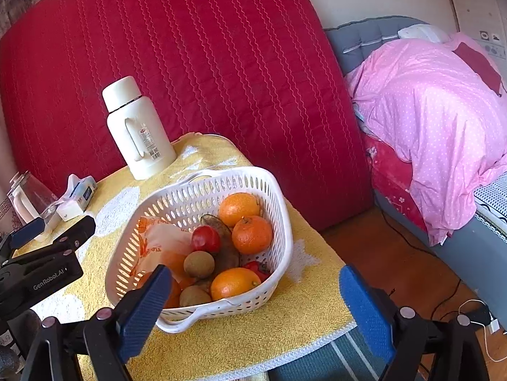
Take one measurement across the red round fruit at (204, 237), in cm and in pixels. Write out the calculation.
Actual size ≈ 2.8 cm
Edge pixels: (191, 236), (220, 240)
Size in pixels = √((220 − 191)² + (240 − 236)²) = 29 px
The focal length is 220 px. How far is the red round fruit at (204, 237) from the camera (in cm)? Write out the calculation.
Distance = focal length × actual size ÷ size in pixels = 220 × 2.8 ÷ 29 = 21.2 cm
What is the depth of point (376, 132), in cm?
98.1
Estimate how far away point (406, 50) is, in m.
0.79
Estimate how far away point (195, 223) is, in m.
0.27
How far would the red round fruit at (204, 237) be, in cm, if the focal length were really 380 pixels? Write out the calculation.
Distance = focal length × actual size ÷ size in pixels = 380 × 2.8 ÷ 29 = 36.7 cm
